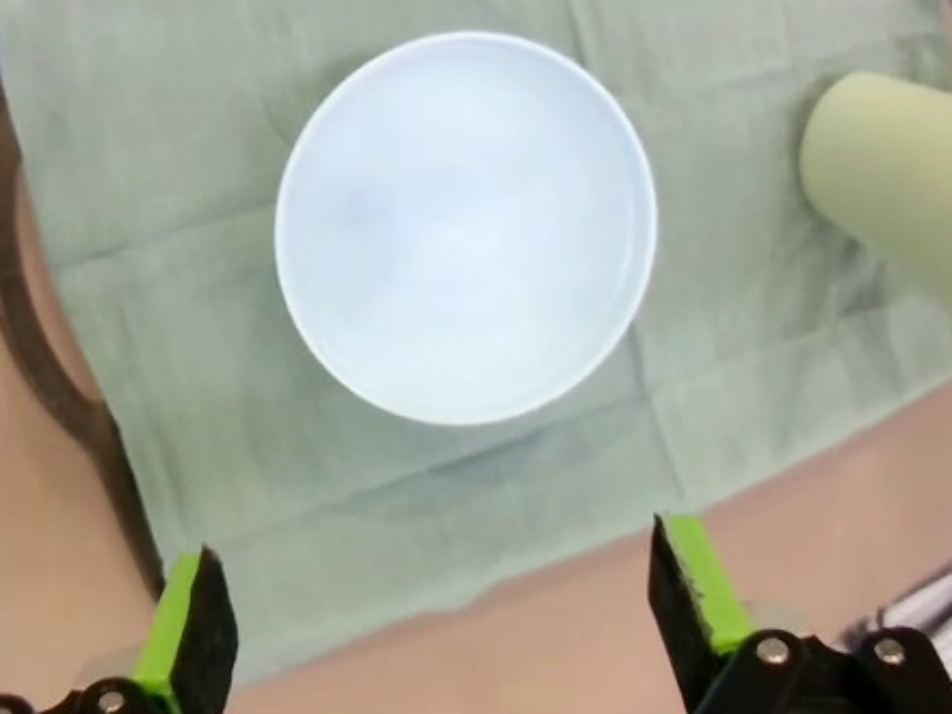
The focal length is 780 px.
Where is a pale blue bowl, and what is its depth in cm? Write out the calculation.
Position in the image: (464, 228)
Endpoints: (465, 31), (465, 425)
Size in the image = 425 - 31 = 394 px
Real size ≈ 12.8 cm
Depth = focal length * real size / size in the image = 780 * 12.8 / 394 = 25.3 cm
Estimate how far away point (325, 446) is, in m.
0.278
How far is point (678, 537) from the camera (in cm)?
12.3
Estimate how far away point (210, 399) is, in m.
0.266
